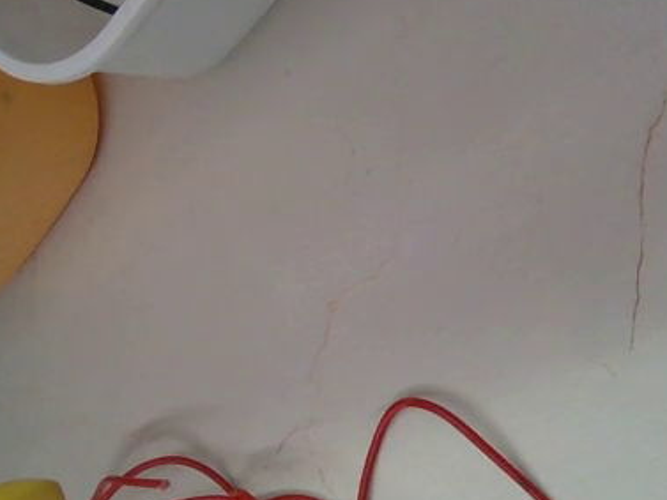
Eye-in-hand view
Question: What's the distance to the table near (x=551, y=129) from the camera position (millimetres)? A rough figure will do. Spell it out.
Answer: two hundred two millimetres

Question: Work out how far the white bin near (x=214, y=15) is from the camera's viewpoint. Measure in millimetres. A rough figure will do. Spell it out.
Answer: two hundred twenty-seven millimetres

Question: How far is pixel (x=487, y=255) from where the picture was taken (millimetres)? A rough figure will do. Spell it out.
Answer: two hundred sixteen millimetres

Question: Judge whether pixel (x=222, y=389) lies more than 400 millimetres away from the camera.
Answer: no

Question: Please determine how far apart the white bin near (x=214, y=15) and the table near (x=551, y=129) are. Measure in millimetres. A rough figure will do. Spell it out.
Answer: one hundred twelve millimetres

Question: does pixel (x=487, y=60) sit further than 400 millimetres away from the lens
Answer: no

